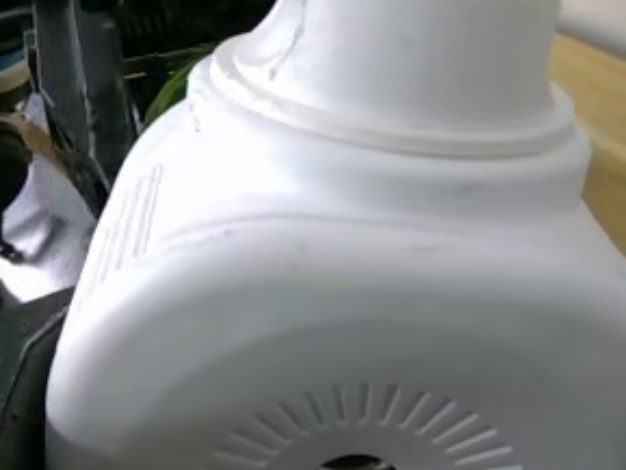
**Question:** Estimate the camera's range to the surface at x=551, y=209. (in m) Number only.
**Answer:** 0.072

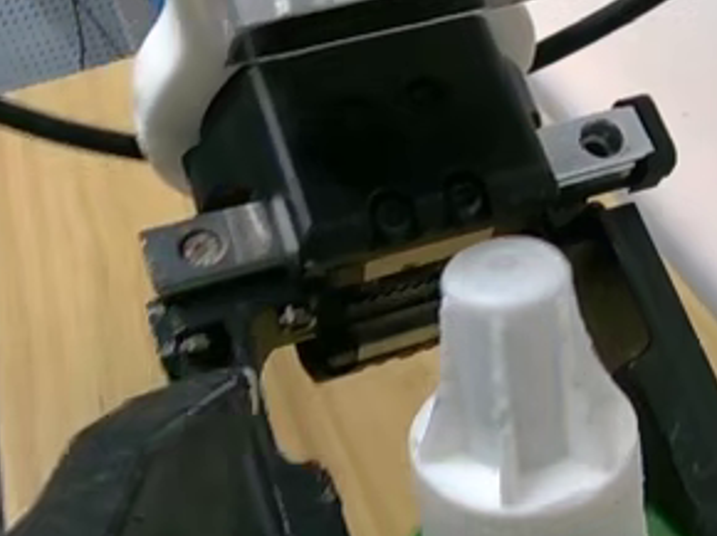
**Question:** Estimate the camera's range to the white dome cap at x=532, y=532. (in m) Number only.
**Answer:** 0.096

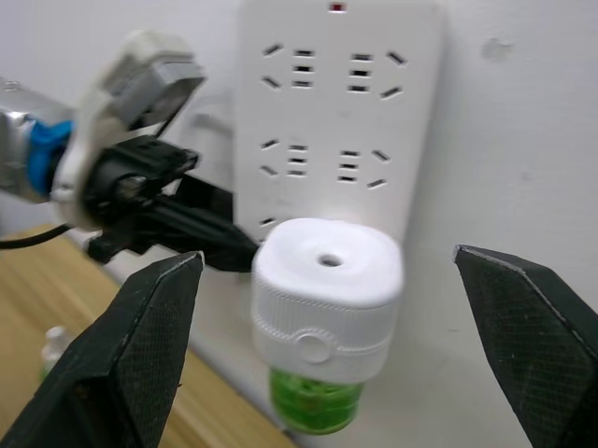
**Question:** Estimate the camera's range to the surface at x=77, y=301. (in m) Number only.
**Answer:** 0.460

